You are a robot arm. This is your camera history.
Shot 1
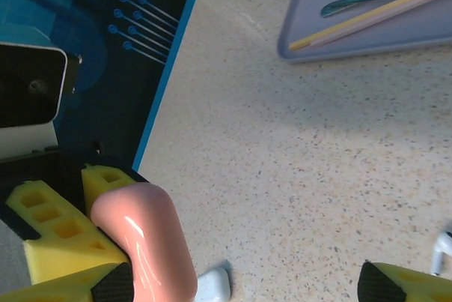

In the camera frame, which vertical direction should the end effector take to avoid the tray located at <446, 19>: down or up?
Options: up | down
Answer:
down
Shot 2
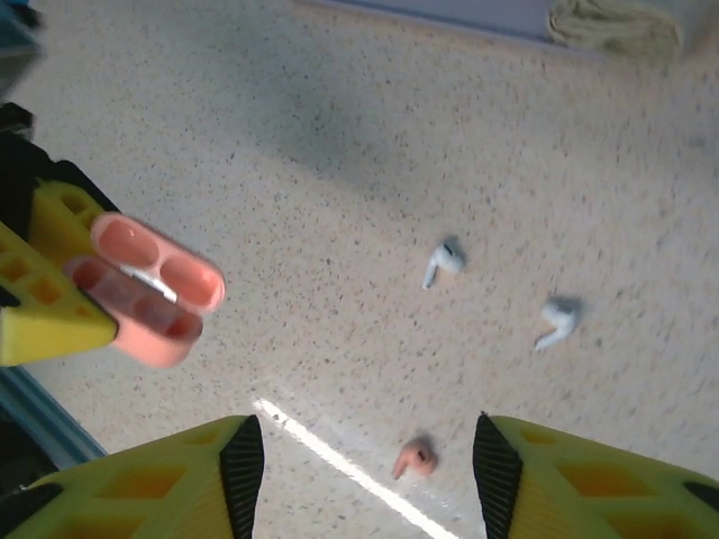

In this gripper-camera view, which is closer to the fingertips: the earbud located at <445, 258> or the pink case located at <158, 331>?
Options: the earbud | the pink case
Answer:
the pink case
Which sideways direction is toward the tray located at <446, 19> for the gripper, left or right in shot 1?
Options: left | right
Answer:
right
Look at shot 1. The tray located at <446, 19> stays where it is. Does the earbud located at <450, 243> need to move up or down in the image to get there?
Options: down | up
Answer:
up
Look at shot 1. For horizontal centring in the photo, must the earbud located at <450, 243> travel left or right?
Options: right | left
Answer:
left
